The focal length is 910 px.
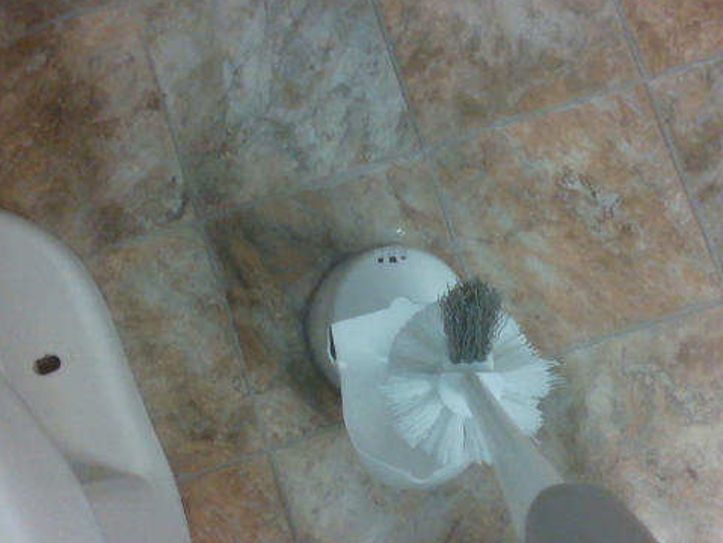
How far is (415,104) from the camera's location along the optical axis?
2.568 feet

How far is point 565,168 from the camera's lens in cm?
77.4

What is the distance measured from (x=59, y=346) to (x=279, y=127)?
254 millimetres

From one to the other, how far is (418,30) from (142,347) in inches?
14.07

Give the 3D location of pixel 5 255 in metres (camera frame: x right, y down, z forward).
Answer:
(-0.288, -0.013, 0.749)

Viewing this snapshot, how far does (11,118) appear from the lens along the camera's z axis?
78.3 centimetres

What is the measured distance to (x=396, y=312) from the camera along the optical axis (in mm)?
588

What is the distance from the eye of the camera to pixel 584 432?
0.746 meters

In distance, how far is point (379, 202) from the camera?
2.539 feet

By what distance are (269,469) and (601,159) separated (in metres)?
0.379

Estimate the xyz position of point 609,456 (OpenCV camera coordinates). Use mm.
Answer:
(200, 149, 743)

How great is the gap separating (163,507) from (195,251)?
20.6 centimetres

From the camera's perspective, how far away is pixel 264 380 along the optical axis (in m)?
0.755

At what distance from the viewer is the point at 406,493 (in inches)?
29.27
